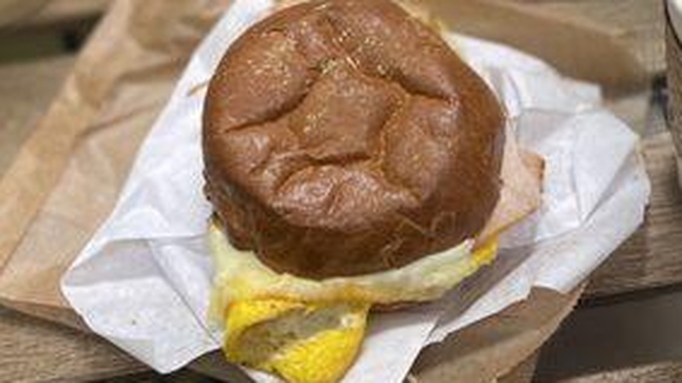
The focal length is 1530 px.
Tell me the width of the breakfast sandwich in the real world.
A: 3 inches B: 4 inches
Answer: B: 4 inches
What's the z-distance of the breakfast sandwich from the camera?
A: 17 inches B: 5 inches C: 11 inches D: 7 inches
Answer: A: 17 inches
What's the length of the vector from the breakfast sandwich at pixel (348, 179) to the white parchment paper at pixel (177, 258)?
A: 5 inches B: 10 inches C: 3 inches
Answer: C: 3 inches
